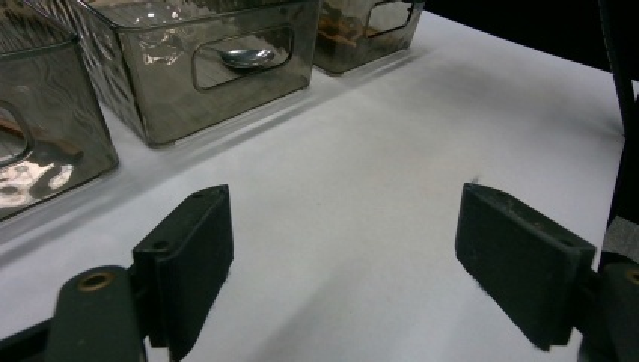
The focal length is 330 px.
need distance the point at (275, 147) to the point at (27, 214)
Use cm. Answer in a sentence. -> The distance of the point at (275, 147) from the point at (27, 214) is about 13.9 cm.
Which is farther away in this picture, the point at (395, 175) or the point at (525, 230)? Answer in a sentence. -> When the point at (395, 175) and the point at (525, 230) are compared by camera distance, the farther is the point at (395, 175).
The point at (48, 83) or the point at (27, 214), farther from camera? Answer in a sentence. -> Of the point at (48, 83) and the point at (27, 214), the more distant from the viewpoint is the point at (27, 214).
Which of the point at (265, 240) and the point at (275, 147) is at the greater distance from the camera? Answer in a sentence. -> Comparing how far the point at (265, 240) and the point at (275, 147) are from the camera, the farther is the point at (275, 147).
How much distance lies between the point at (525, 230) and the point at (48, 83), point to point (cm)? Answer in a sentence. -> The segment joining the point at (525, 230) and the point at (48, 83) has a length of 18.6 cm.
